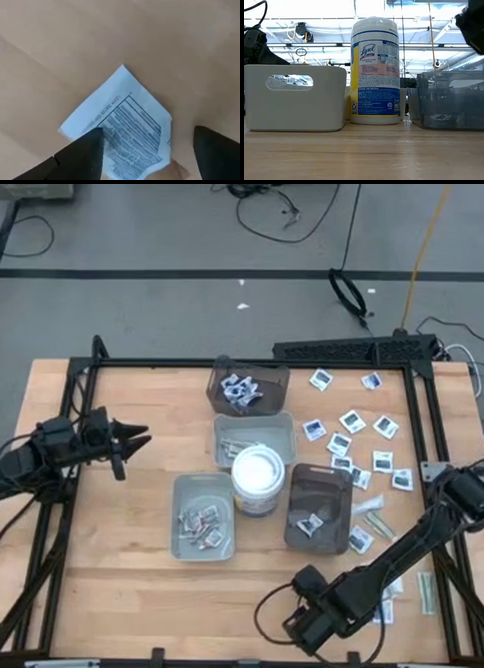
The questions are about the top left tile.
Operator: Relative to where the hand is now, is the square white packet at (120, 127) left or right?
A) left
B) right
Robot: A
